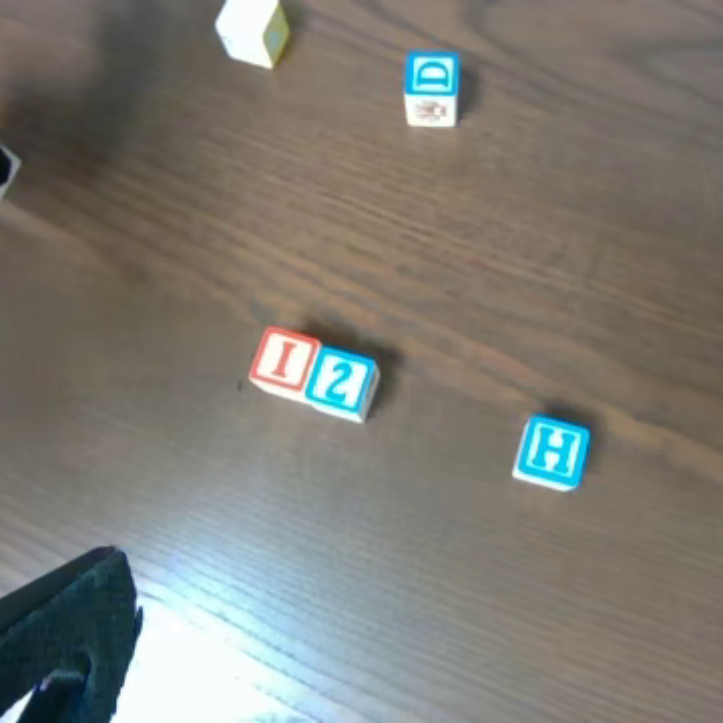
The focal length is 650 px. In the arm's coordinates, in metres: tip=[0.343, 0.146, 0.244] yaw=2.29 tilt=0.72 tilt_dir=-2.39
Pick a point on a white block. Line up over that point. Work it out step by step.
White block: at (266, 37)
Going straight down, the gripper lands at: (455, 566)
Offset right in the image ~ -0.114 m
Offset up in the image ~ 0.305 m
Image right, in the arm's axes = (cos(yaw), sin(yaw)) = (cos(2.29), sin(2.29)) = (-0.659, 0.752)
Image up, in the arm's axes = (-sin(yaw), cos(yaw)) = (-0.752, -0.659)
Move = offset right * image right + offset up * image up = -0.114 * (-0.659, 0.752) + 0.305 * (-0.752, -0.659) = (-0.154, -0.287) m
Target = tip + move = (0.343, 0.146) + (-0.154, -0.287) = (0.189, -0.141) m
Distance to move = sqrt((-0.154)**2 + (-0.287)**2) = 0.326 m
Lined up before moving (within 0.02 m)? 0.326 >= 0.02, so no
